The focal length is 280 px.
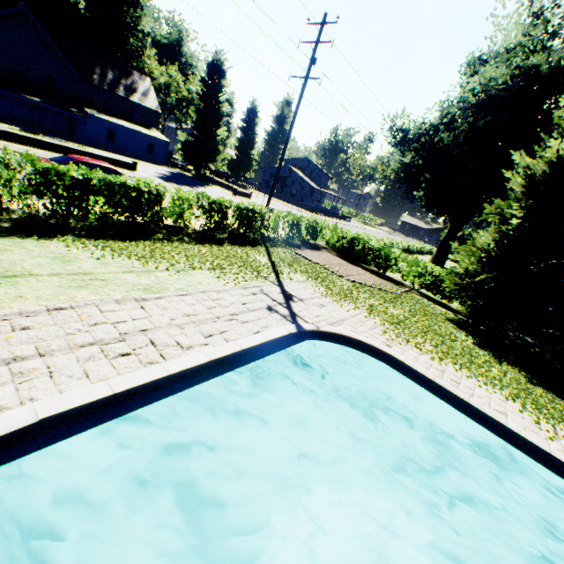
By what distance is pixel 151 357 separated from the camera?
16.1 ft

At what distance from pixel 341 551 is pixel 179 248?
374 inches

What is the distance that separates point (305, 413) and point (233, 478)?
322 cm

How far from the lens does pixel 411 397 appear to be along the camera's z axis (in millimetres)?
7840

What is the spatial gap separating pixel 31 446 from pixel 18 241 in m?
5.95

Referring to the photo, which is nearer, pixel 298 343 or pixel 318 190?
pixel 298 343

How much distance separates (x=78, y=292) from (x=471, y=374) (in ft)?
34.8

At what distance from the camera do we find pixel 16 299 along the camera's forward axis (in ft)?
17.0

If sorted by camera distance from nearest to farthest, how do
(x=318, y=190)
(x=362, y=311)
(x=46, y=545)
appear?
(x=46, y=545) < (x=362, y=311) < (x=318, y=190)

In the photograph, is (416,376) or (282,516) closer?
(282,516)

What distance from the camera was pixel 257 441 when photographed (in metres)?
7.60

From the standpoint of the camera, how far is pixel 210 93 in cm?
3703

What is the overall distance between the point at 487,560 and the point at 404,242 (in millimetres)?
35695

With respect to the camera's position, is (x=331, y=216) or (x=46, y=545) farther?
(x=331, y=216)

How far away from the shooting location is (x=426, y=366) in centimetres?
812

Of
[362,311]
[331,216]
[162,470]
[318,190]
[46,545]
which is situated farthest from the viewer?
[318,190]

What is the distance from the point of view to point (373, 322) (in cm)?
1002

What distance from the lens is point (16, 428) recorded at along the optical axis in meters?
3.17

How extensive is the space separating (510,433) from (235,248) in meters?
10.9

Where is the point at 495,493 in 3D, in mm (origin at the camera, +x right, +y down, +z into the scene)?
(5136, 5072, 6777)

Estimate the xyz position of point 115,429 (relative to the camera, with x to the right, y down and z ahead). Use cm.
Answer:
(-258, 229, 438)

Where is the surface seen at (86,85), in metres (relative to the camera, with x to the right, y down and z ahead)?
(-24.38, -24.60, 35.22)

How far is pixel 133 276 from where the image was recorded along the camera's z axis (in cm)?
742
